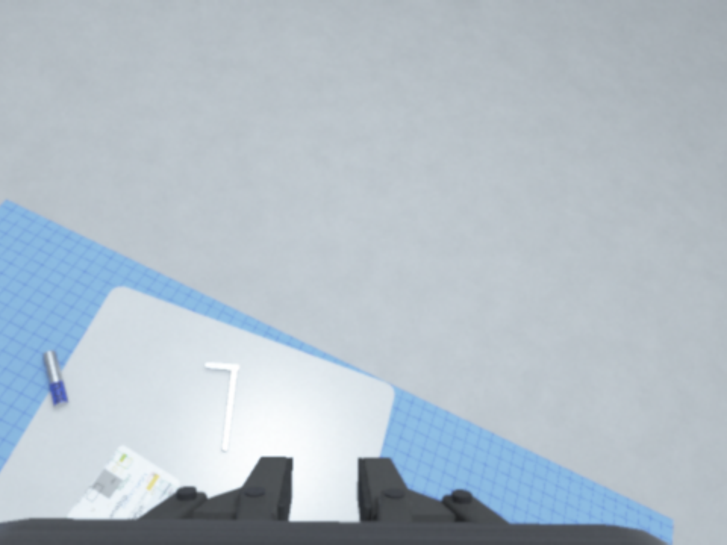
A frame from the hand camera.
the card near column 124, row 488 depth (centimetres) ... 39.4
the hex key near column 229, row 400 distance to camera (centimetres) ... 44.0
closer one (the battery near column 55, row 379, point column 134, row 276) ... battery near column 55, row 379
